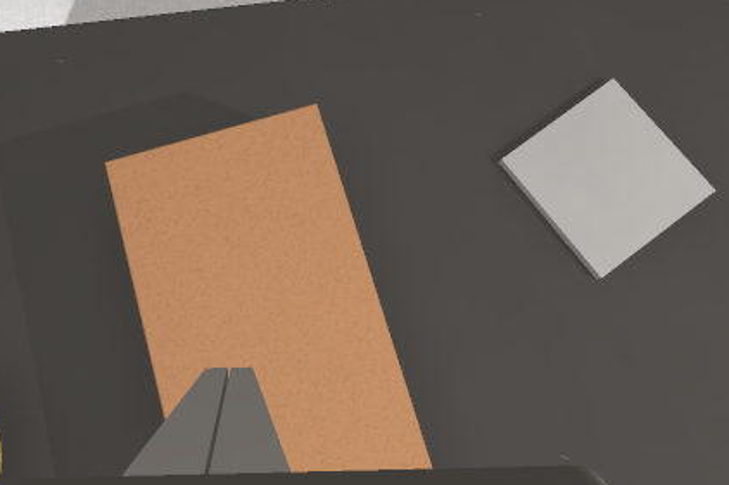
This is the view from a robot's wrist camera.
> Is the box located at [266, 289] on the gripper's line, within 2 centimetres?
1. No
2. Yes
1. No
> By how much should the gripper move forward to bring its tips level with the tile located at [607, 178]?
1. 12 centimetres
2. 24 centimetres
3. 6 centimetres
2. 24 centimetres
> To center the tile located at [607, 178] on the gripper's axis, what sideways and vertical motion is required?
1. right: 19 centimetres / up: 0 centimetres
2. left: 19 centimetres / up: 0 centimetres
1. right: 19 centimetres / up: 0 centimetres
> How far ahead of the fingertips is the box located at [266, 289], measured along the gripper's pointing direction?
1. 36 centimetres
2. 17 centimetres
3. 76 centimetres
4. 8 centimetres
2. 17 centimetres
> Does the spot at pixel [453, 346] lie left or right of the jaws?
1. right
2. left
1. right
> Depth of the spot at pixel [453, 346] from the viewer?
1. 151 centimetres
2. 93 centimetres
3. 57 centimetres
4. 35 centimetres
4. 35 centimetres
